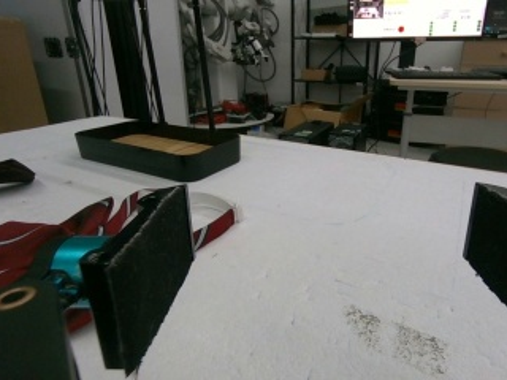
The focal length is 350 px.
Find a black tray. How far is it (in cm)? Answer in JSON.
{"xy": [173, 167], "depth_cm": 35.8}
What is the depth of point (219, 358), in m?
0.158
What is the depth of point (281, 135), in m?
1.750
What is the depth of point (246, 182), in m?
0.358
